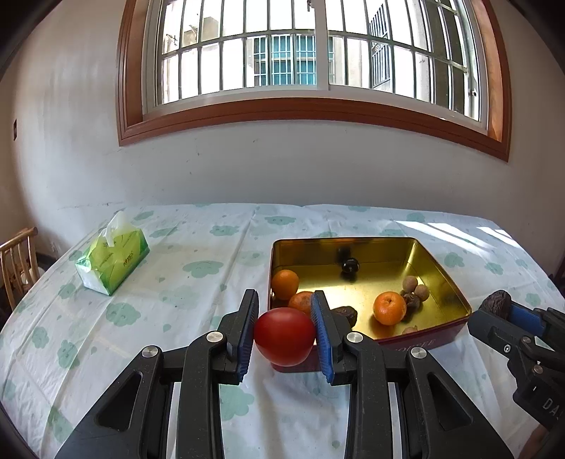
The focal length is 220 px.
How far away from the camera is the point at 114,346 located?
0.620 ft

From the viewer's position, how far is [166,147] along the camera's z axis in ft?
2.054

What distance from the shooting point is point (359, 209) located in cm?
51.9

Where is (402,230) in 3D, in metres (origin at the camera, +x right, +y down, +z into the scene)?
(0.267, -0.021, 0.437)

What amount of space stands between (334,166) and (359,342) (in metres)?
0.606

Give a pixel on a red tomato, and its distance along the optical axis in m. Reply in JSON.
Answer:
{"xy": [284, 335], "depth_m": 0.093}

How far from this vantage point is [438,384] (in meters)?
0.048

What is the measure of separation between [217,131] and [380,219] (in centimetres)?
53.2

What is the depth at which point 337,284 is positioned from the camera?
0.995 feet

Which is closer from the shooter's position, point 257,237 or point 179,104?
point 257,237

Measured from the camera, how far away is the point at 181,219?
49.4cm

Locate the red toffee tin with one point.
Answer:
[424, 344]

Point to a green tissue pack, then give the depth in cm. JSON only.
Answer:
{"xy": [113, 260], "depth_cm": 27.6}

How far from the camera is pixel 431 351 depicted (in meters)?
0.187

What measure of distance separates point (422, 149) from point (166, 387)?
29.88 inches

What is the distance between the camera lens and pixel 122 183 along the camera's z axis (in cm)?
70.8

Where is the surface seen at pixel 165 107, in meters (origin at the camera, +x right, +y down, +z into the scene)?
(-0.466, -0.523, 0.649)

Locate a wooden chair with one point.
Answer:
(16, 265)

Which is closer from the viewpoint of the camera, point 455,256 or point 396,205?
point 455,256

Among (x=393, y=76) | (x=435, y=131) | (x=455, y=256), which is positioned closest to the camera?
(x=455, y=256)

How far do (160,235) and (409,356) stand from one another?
1.605 ft
